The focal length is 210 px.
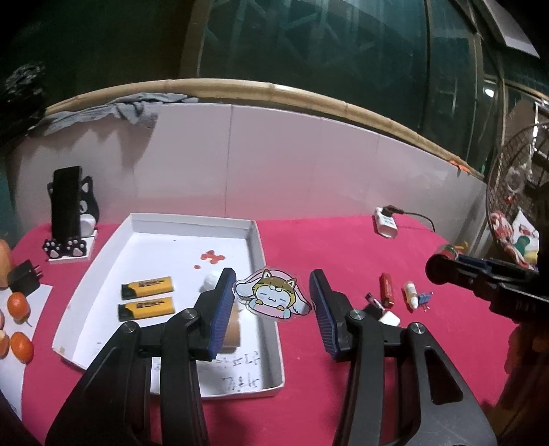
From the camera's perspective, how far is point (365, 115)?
0.48 m

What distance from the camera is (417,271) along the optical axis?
366 millimetres

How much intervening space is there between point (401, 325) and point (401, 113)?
2.676 ft

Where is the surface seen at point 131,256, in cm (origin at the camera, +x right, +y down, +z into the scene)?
(-23.9, 5.4, 30.1)

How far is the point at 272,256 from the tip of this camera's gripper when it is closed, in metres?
0.24

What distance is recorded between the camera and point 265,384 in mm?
172

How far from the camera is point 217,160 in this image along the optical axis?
390mm

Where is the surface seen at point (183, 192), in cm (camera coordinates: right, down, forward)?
(-17.8, -6.4, 39.6)

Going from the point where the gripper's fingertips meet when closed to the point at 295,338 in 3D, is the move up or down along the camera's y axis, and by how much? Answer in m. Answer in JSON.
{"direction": "down", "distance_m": 0.104}

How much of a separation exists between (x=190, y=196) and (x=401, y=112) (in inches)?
33.68

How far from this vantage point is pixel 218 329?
7.6 cm

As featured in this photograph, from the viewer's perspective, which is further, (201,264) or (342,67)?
(342,67)

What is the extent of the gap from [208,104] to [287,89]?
0.18 metres

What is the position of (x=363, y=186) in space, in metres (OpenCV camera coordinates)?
(0.255, -0.106, 0.539)

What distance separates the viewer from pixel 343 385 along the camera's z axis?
172mm

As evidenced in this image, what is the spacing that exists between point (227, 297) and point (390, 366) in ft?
0.81

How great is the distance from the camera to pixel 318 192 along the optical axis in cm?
50.2

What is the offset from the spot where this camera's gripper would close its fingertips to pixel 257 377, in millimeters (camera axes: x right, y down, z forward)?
(-15, 125, 48)

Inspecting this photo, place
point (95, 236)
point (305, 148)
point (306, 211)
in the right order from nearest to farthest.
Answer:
point (95, 236)
point (305, 148)
point (306, 211)

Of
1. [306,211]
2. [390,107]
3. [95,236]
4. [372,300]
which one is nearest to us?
[372,300]

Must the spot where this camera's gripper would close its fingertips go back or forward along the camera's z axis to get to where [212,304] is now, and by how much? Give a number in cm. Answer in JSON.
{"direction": "back", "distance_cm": 4.5}

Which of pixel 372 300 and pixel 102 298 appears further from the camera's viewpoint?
pixel 372 300

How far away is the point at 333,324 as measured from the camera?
0.240 ft

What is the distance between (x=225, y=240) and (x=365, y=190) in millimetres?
406

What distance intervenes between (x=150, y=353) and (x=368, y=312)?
0.27 meters

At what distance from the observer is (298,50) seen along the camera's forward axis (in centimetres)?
48.7

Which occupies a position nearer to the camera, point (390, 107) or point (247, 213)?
point (247, 213)
